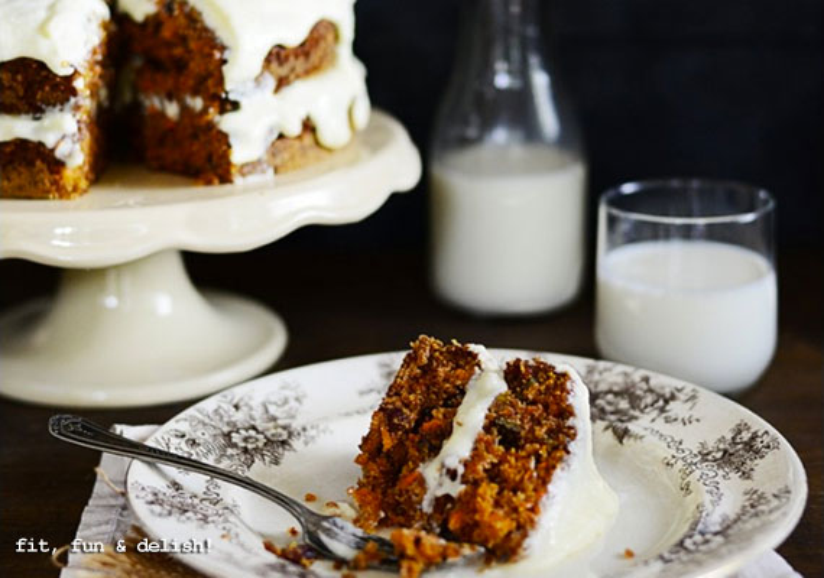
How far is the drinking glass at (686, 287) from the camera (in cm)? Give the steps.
Opposite edges: (692, 178), (692, 383)
True size ≈ 8.9 cm
Apparent size = 383 - 178 = 205 px
Focal length ≈ 2050 px
Distance from the camera = focal length · true size / apparent size = 2050 · 8.9 / 205 = 89.0 cm
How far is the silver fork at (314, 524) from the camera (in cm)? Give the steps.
Opposite edges: (55, 414), (398, 566)
True size ≈ 13.6 cm
Apparent size = √((398 - 55)² + (566 - 414)²) = 375 px
Distance from the camera = focal length · true size / apparent size = 2050 · 13.6 / 375 = 74.3 cm
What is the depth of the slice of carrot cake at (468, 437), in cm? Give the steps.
Opposite edges: (352, 494), (615, 495)
True size ≈ 9.6 cm
Apparent size = √((615 - 352)² + (495 - 494)²) = 263 px
Distance from the camera = focal length · true size / apparent size = 2050 · 9.6 / 263 = 74.8 cm
